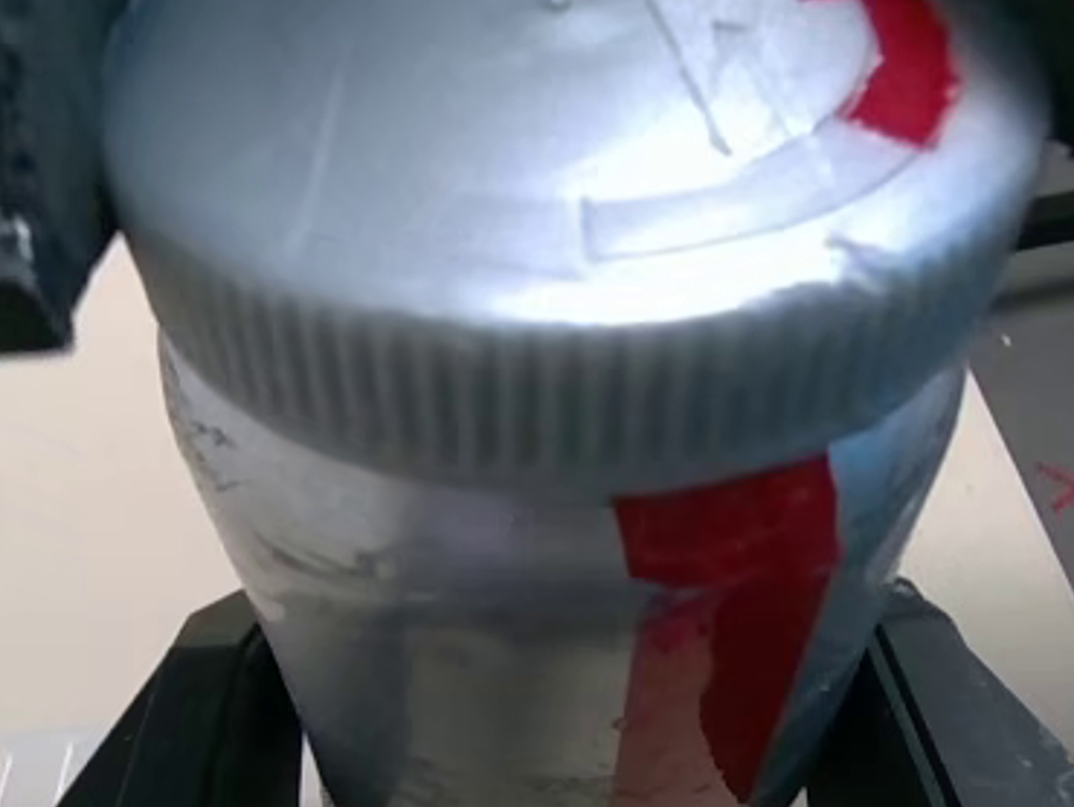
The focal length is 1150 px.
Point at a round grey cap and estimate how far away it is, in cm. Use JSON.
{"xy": [616, 175], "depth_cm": 6.3}
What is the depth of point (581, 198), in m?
0.063
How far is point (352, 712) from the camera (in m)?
0.092
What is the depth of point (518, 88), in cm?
6.7
